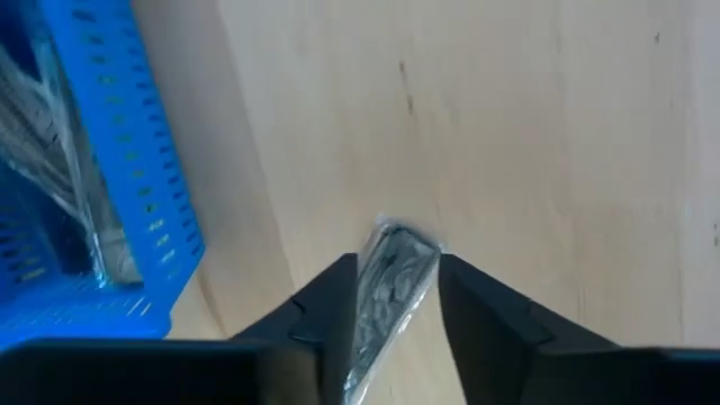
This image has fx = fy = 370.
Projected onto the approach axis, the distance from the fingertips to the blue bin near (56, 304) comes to 2.0 inches.
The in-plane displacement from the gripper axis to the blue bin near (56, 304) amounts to 6.2 inches to the left and 1.9 inches down.
